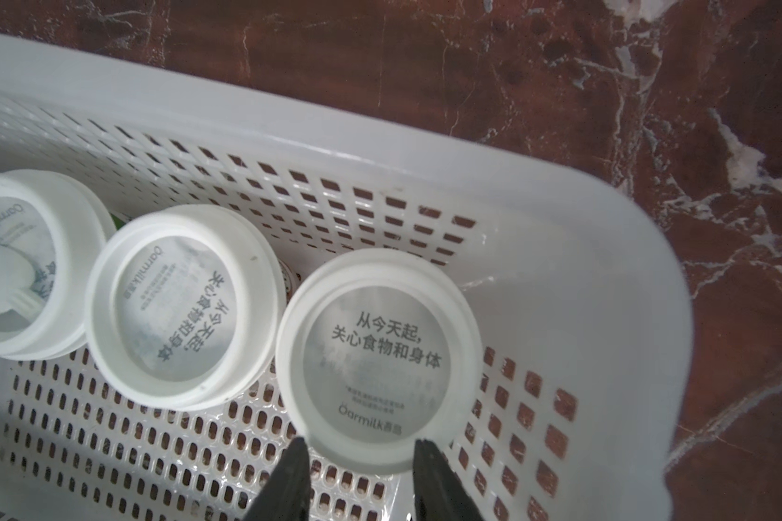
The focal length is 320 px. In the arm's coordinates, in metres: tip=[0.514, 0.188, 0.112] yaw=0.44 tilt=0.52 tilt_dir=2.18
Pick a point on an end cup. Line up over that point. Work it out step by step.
End cup: pixel (379, 362)
Where the gripper would land: (361, 451)
Gap right in the image ≈ 0.005 m
Gap up in the image ≈ 0.024 m
Image right, in the arm's axes = (cos(yaw), sin(yaw)) = (cos(0.44), sin(0.44)) = (0.905, 0.426)
Image up, in the arm's axes = (-sin(yaw), cos(yaw)) = (-0.426, 0.905)
Move = gap right × image right + gap up × image up = 0.005 × (0.905, 0.426) + 0.024 × (-0.426, 0.905) = (-0.006, 0.024) m
Goal = tip + move = (0.514, 0.188) + (-0.006, 0.024) = (0.508, 0.212) m
Length of the move = √((-0.006)² + 0.024²) = 0.025 m
Already lined up (within 0.02 m)? 0.025 ≥ 0.02, so no
